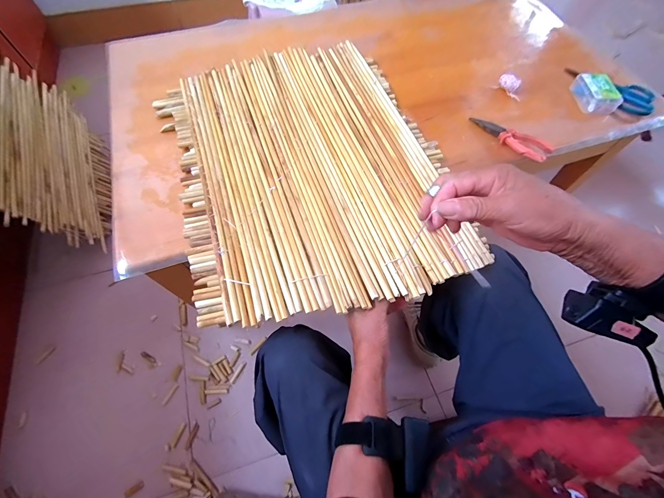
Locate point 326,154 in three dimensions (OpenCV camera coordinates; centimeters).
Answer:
(-1.0, -16.0, 50.8)

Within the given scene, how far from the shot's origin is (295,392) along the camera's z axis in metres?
0.36

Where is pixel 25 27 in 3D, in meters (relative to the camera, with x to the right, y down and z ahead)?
(-1.036, -0.748, 1.010)

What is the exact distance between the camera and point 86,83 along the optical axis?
3.914 ft

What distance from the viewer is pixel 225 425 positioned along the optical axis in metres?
0.72

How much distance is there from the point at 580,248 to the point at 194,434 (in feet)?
2.72

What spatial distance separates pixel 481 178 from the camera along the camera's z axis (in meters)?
0.25

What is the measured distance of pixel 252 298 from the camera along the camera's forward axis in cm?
38.8

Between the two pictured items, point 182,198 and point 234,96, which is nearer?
point 182,198

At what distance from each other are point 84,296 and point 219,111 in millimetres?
661

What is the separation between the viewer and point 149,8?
1247 millimetres

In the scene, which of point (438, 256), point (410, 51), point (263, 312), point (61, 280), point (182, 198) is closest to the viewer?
point (263, 312)

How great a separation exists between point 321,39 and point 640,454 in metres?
0.79

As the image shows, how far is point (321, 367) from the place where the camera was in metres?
0.38

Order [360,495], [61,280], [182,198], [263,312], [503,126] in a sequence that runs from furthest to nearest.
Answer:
[61,280]
[503,126]
[182,198]
[263,312]
[360,495]

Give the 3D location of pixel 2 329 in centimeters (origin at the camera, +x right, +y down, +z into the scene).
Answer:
(-80.3, 19.6, 72.8)

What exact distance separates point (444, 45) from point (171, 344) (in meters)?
0.98

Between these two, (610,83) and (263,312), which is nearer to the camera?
(263,312)

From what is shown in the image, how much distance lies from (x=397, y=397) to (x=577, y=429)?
21.21 inches

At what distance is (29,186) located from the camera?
0.72 meters

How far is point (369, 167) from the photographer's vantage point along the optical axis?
495 mm

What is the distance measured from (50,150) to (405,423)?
1.07 meters

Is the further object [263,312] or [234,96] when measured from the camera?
[234,96]
